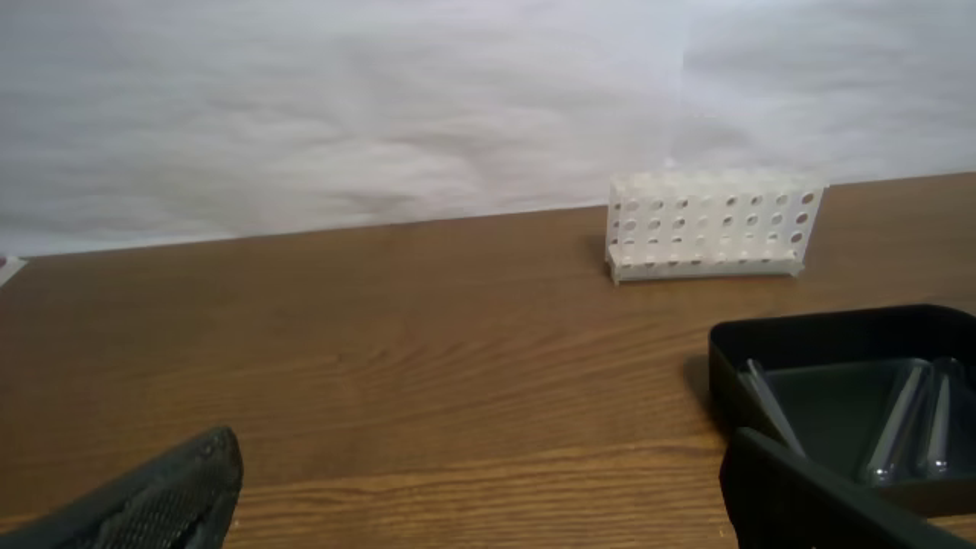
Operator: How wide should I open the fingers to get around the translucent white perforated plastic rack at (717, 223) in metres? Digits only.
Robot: 0.101
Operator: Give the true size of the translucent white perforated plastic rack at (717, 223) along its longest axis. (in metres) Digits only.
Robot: 0.194
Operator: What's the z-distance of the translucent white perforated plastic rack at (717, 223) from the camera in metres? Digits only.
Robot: 0.462
